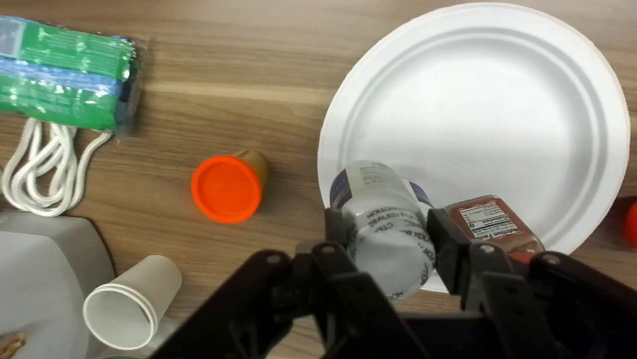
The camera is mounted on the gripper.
Q1. Let me check the distance from the white bottle at [376, 194] to the green packet at [64, 75]. (Unit: centimeters) Answer in JSON.
A1. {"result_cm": 25}

Q2. Let me check the distance from point [341, 44] to point [188, 300]. (Unit: centimeters) Answer in JSON.
A2. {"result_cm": 28}

Q3. Let me check the distance from point [260, 274] to point [161, 92]. (Unit: centimeters) Answer in JSON.
A3. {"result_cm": 24}

Q4. Let me check the distance from point [320, 109] to point [474, 215]. (Unit: centimeters) Answer in JSON.
A4. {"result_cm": 14}

